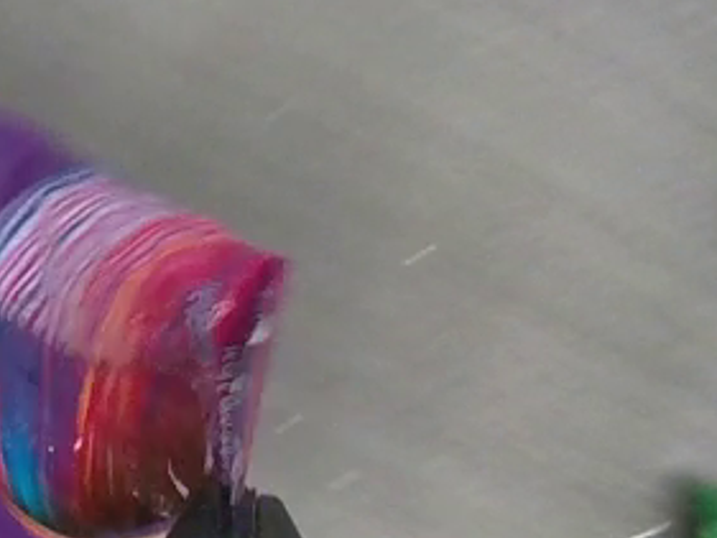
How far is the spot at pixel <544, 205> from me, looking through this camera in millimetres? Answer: Around 286 millimetres
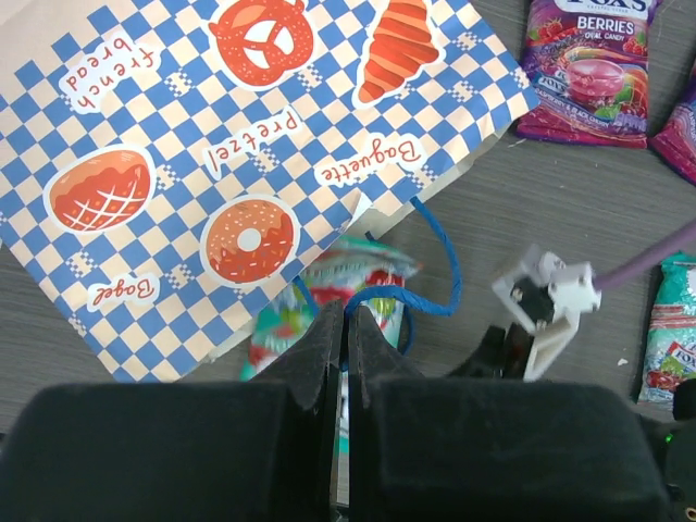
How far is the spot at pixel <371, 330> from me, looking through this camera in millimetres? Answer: Around 114 millimetres
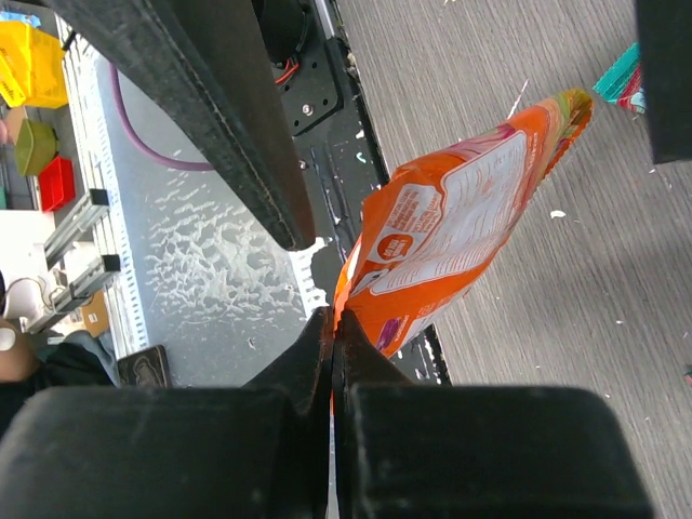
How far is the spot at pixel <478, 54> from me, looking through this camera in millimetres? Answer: Around 316 millimetres
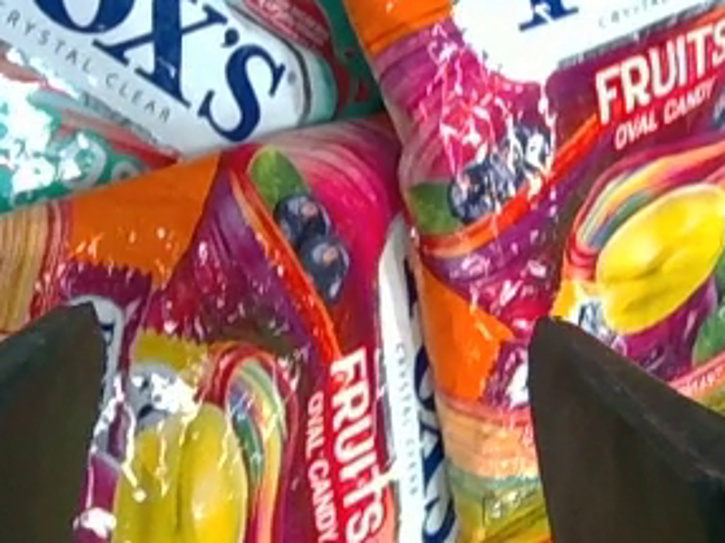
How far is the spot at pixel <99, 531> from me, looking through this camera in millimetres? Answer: Around 171 millimetres
